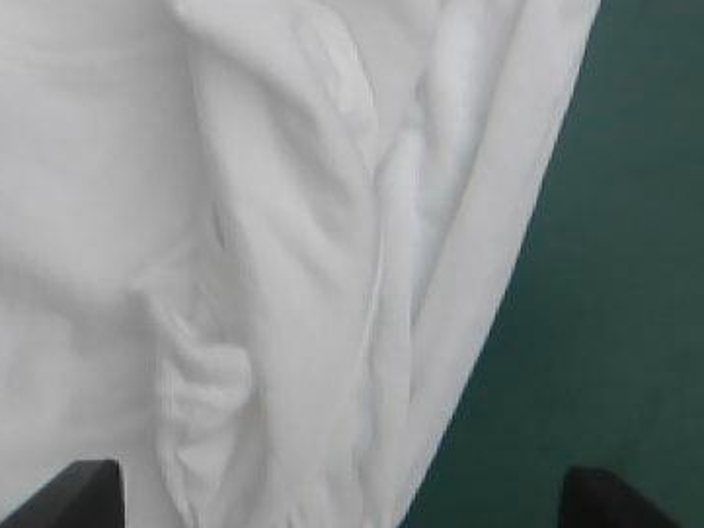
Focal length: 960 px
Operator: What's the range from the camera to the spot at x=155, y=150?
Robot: ~26.5 centimeters
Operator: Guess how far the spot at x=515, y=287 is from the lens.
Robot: ~26.2 centimeters
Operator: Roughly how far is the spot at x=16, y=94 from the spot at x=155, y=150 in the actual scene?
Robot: ~4.2 centimeters
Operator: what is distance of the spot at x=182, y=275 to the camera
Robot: ~26.5 centimeters
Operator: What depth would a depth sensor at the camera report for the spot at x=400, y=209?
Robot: ~26.0 centimeters
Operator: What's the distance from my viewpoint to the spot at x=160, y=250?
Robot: ~26.6 centimeters
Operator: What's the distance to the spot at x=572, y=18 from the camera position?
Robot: ~25.4 centimeters
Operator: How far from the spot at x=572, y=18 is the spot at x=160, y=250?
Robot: ~12.6 centimeters
